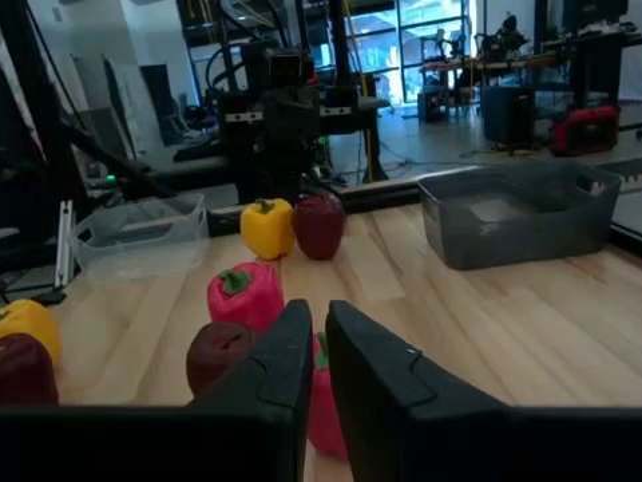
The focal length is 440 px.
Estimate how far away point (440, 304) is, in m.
0.444
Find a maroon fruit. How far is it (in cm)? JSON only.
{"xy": [320, 213], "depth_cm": 55.9}
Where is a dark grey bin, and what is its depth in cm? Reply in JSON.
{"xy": [507, 194], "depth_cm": 61.7}
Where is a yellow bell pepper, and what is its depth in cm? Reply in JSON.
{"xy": [23, 316], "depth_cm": 40.6}
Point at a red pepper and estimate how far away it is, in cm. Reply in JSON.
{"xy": [245, 293], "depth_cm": 38.4}
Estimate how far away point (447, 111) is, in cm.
498.9
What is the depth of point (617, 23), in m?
3.788
